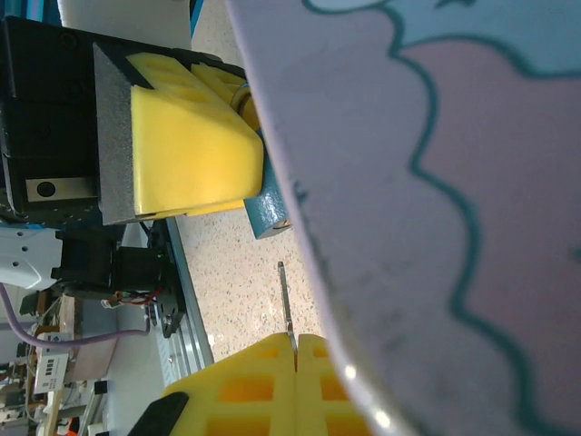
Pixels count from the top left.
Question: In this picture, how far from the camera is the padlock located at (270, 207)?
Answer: Maybe 9.4 cm.

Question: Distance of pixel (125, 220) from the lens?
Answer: I'd estimate 10.8 cm.

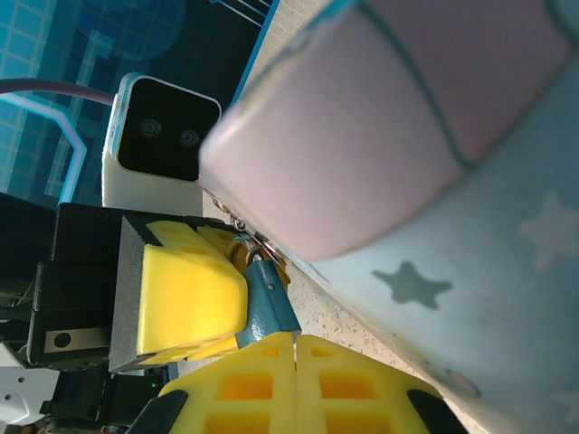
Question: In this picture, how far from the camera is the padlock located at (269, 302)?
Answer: Maybe 10.1 cm.

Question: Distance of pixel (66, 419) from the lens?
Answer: I'd estimate 39.9 cm.

